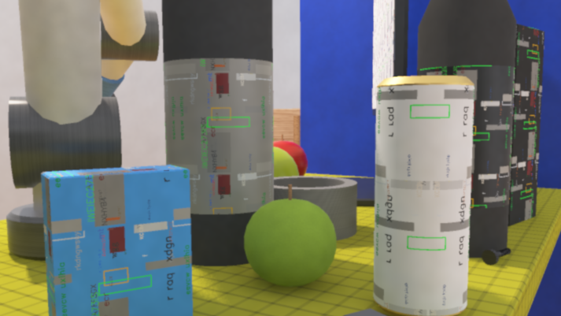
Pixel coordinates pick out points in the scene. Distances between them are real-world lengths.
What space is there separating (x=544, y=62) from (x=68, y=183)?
0.876 meters

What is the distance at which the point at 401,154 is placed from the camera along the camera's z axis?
0.933ft

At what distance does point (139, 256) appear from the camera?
273 mm

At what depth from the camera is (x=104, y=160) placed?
1.412 feet

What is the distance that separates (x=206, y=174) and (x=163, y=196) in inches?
4.50

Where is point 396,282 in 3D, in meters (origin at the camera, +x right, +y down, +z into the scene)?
(0.064, 0.069, 0.291)

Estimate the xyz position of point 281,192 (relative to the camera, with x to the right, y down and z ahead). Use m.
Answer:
(0.001, 0.031, 0.473)

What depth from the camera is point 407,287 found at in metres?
0.288

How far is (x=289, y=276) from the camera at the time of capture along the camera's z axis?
33.0 cm

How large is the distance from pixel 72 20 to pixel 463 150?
29.2 cm

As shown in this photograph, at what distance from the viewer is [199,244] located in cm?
39.7

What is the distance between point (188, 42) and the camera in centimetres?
38.6

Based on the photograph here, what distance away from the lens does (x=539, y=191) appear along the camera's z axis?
2.513 ft

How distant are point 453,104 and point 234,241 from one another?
196 mm

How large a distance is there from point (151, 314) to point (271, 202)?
110mm

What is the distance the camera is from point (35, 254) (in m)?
0.409

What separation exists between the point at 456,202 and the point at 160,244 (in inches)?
6.31

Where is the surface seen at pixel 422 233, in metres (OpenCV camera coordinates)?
(0.076, 0.040, 0.283)
